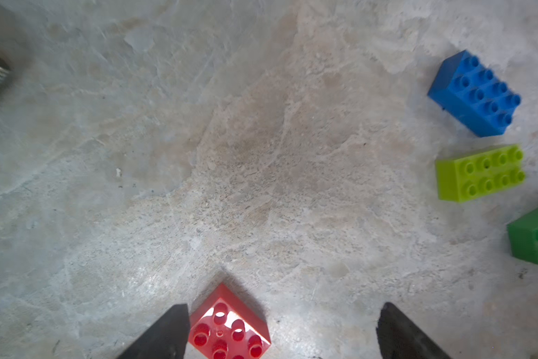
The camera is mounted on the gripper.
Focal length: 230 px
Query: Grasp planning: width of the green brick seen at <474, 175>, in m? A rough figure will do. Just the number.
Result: 0.03
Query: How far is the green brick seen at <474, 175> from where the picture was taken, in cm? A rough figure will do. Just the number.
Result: 18
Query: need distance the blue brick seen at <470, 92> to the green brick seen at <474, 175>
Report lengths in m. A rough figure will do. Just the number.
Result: 0.06
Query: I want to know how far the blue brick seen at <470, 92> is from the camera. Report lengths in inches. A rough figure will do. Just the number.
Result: 7
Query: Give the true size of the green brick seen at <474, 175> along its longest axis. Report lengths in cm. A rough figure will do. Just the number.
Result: 7
